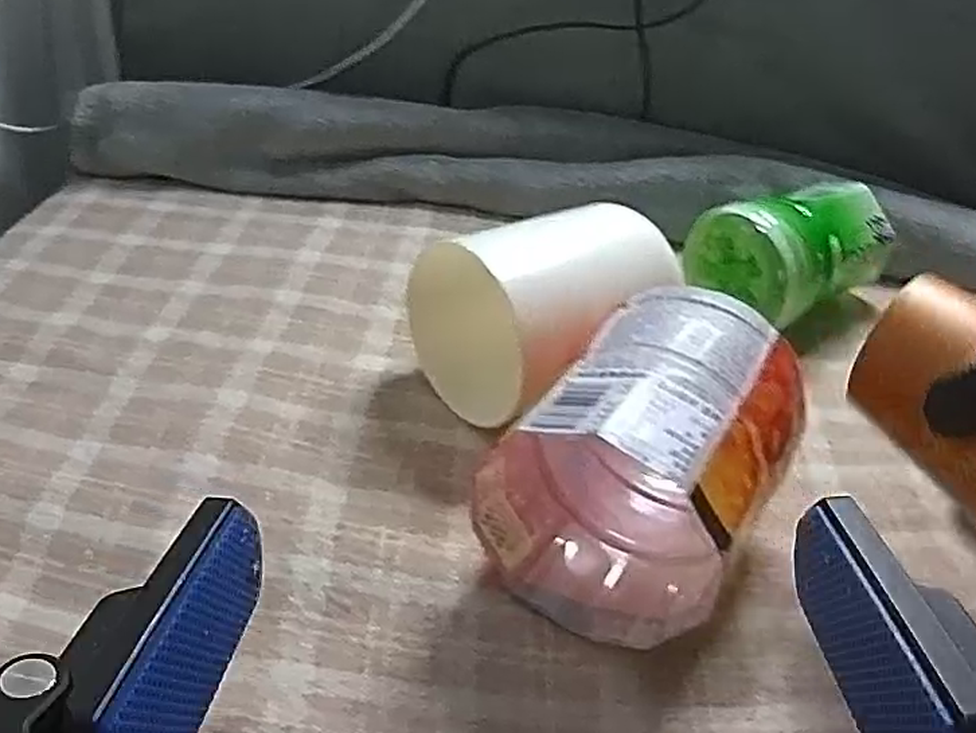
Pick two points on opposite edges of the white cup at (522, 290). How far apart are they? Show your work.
Physical size ≈ 10.8 cm
Opposite edges: (423, 370), (625, 207)
Apparent size = √((625 − 423)² + (370 − 207)²) = 260 px
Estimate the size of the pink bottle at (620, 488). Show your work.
Physical size ≈ 11.6 cm
Opposite edges: (555, 620), (718, 294)
Apparent size = √((718 − 555)² + (620 − 294)²) = 364 px
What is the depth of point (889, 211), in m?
0.468
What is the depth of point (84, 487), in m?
0.259
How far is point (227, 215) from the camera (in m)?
0.438
